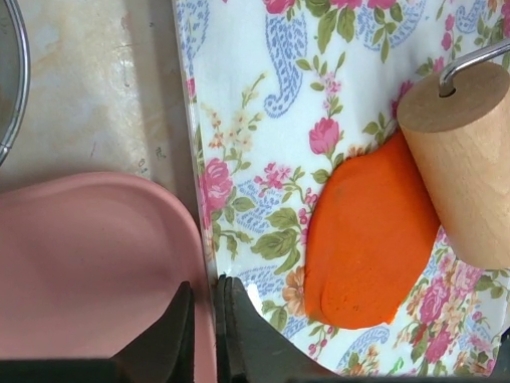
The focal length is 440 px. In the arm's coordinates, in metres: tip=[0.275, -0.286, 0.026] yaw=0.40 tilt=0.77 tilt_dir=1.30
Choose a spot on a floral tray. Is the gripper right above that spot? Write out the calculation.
Floral tray: pixel (294, 55)
Where the gripper would land: (200, 281)
Error right in the picture ≈ 0.038 m
Error up in the picture ≈ 0.077 m
Picture right, in the arm's axes = (cos(yaw), sin(yaw)) = (cos(0.40), sin(0.40)) = (0.921, 0.389)
Picture up, in the arm's axes = (-sin(yaw), cos(yaw)) = (-0.389, 0.921)
Move = error right × picture right + error up × picture up = 0.038 × (0.921, 0.389) + 0.077 × (-0.389, 0.921) = (0.005, 0.086) m
New position = tip + move = (0.275, -0.286) + (0.005, 0.086) = (0.280, -0.200) m
Distance to move = √(0.005² + 0.086²) = 0.086 m
Lined up (within 0.02 m)? 0.086 ≥ 0.02, so no
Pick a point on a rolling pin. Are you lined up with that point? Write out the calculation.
Rolling pin: pixel (457, 114)
Where the gripper would land: (200, 281)
Error right in the picture ≈ 0.098 m
Error up in the picture ≈ 0.057 m
Picture right, in the arm's axes = (cos(yaw), sin(yaw)) = (cos(0.40), sin(0.40)) = (0.921, 0.389)
Picture up, in the arm's axes = (-sin(yaw), cos(yaw)) = (-0.389, 0.921)
Move = error right × picture right + error up × picture up = 0.098 × (0.921, 0.389) + 0.057 × (-0.389, 0.921) = (0.068, 0.091) m
New position = tip + move = (0.275, -0.286) + (0.068, 0.091) = (0.343, -0.195) m
Distance to move = √(0.068² + 0.091²) = 0.114 m
Lined up (within 0.02 m)? 0.114 ≥ 0.02, so no
